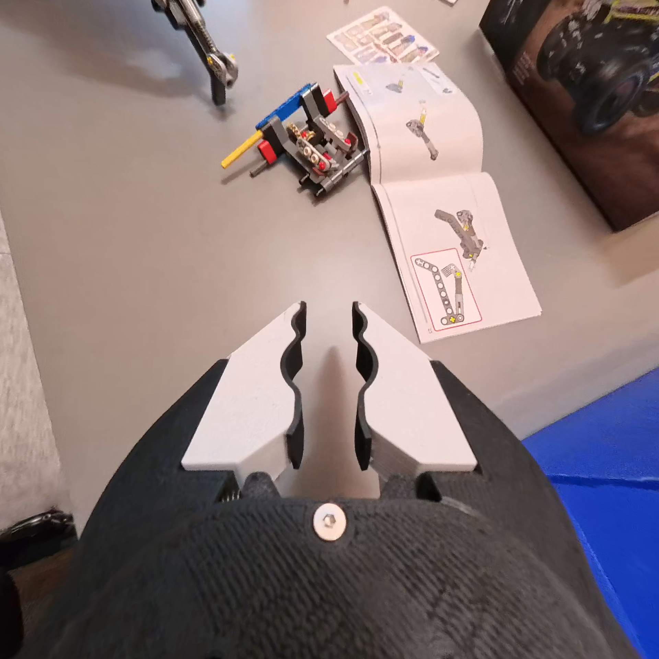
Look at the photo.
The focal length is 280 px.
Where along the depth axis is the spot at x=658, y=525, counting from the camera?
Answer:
About 18.3cm
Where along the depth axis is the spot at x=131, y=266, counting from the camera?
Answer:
About 18.8cm
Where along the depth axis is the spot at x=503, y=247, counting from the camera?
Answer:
About 22.5cm
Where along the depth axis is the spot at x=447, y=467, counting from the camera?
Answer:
About 6.3cm
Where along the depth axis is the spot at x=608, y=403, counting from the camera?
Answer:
About 18.4cm
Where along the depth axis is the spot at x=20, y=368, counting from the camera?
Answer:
About 22.1cm
